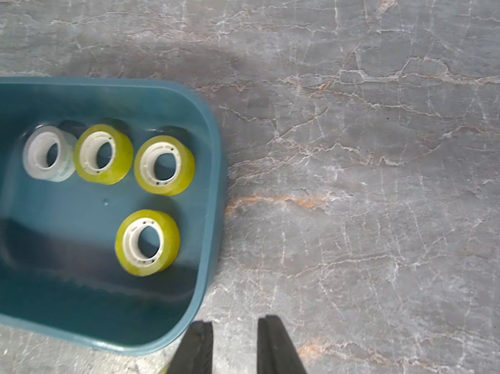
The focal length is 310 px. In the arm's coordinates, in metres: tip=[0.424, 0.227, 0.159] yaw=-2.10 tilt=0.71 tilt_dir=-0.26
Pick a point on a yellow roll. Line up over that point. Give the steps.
Yellow roll: at (160, 145)
Spot straight below the gripper: (277, 286)
Gap right in the picture ≈ -0.094 m
Gap up in the picture ≈ 0.104 m
Picture right, in the arm's axes = (cos(yaw), sin(yaw)) = (cos(-2.10), sin(-2.10)) = (-0.505, -0.863)
Picture up, in the arm's axes = (-sin(yaw), cos(yaw)) = (0.863, -0.505)
Move = gap right · picture right + gap up · picture up = -0.094 · (-0.505, -0.863) + 0.104 · (0.863, -0.505) = (0.137, 0.029) m
New position = tip + move = (0.424, 0.227) + (0.137, 0.029) = (0.561, 0.256) m
Length of the move = √(0.137² + 0.029²) = 0.140 m
Lined up to begin with (within 0.02 m)? 0.140 ≥ 0.02, so no
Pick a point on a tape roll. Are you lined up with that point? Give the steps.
Tape roll: at (100, 136)
Spot straight below the gripper: (277, 286)
Gap right in the picture ≈ -0.154 m
Gap up in the picture ≈ 0.115 m
Picture right, in the arm's axes = (cos(yaw), sin(yaw)) = (cos(-2.10), sin(-2.10)) = (-0.505, -0.863)
Picture up, in the arm's axes = (-sin(yaw), cos(yaw)) = (0.863, -0.505)
Move = gap right · picture right + gap up · picture up = -0.154 · (-0.505, -0.863) + 0.115 · (0.863, -0.505) = (0.177, 0.075) m
New position = tip + move = (0.424, 0.227) + (0.177, 0.075) = (0.601, 0.302) m
Length of the move = √(0.177² + 0.075²) = 0.192 m
Lined up (within 0.02 m)? 0.192 ≥ 0.02, so no
